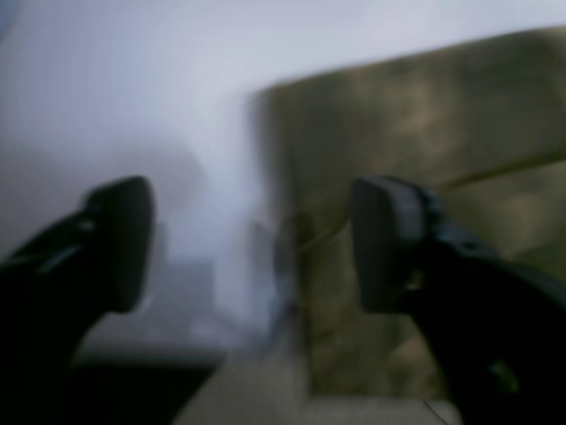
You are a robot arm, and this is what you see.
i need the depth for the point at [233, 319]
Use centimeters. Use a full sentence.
The point at [233, 319] is at a depth of 20.7 cm.
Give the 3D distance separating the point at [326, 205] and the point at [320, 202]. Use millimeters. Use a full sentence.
The distance of the point at [326, 205] from the point at [320, 202] is about 4 mm.
